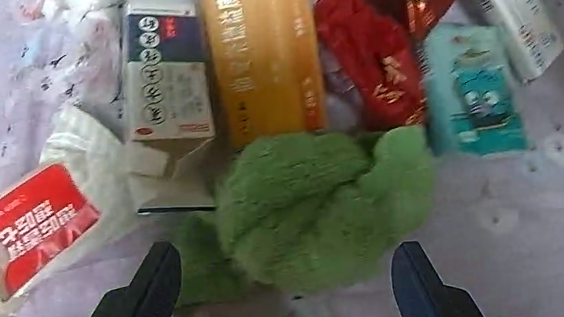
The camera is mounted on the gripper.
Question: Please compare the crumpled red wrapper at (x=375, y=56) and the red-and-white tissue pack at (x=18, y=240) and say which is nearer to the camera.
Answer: red-and-white tissue pack

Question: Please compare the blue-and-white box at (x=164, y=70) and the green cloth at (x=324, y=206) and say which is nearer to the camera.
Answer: green cloth

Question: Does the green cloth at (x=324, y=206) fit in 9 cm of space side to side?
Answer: yes

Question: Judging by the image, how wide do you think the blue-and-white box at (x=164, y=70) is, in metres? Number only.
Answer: 0.036

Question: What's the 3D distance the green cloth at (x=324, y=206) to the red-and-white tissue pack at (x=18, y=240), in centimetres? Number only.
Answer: 13.6

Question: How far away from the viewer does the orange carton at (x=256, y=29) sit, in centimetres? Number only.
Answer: 18.0

